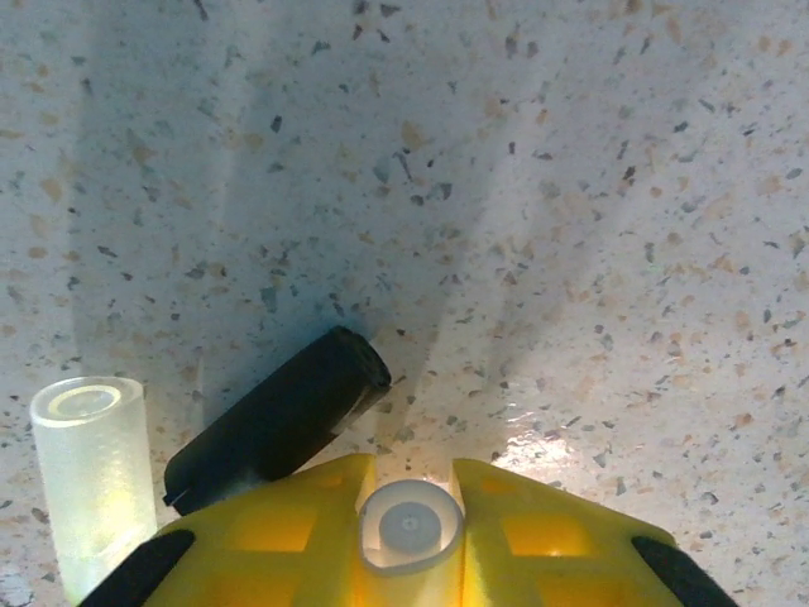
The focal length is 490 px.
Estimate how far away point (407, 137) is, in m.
0.07
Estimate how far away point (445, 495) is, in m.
0.08
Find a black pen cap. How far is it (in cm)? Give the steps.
Position in the image: (286, 416)
Endpoints: (176, 509), (373, 349)
Apparent span = √((373 − 176)² + (509 − 349)²) = 254 px
Actual span ≈ 4.0 cm
Depth = focal length × actual span / apparent span = 490 × 4.0 / 254 = 7.7 cm
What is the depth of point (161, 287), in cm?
7.9
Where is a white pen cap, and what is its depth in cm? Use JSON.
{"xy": [411, 530], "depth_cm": 7.7}
